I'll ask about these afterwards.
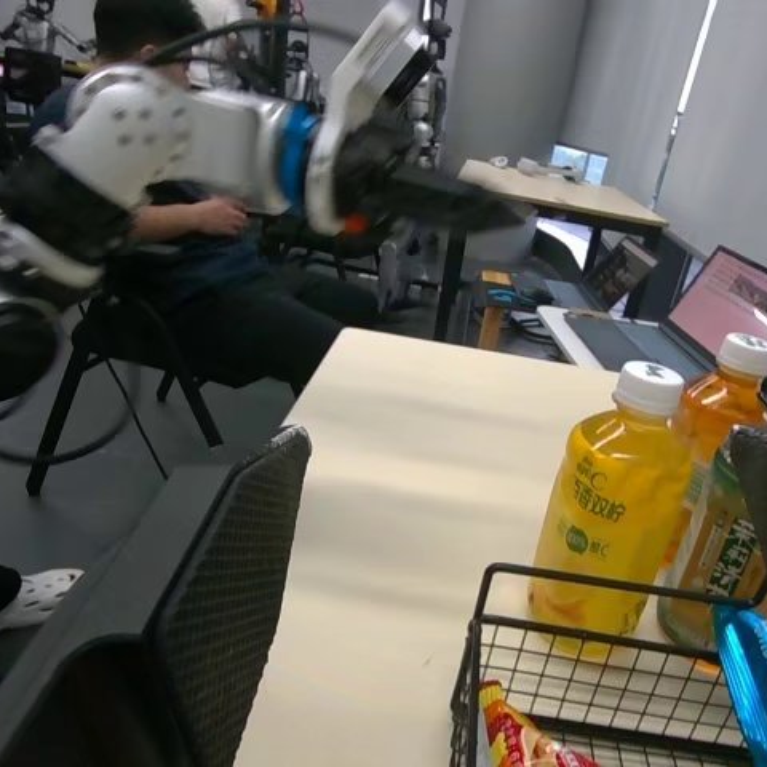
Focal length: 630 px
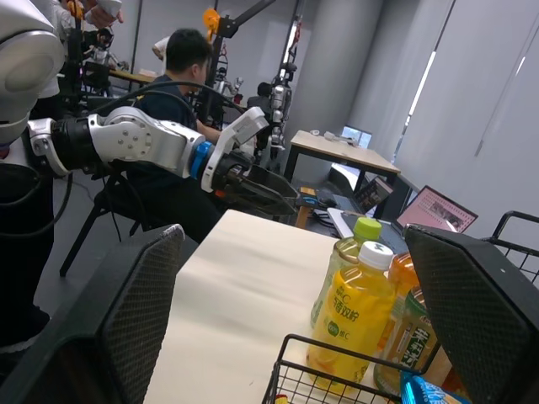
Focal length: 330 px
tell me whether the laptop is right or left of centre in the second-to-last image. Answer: right
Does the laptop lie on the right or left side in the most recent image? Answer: right
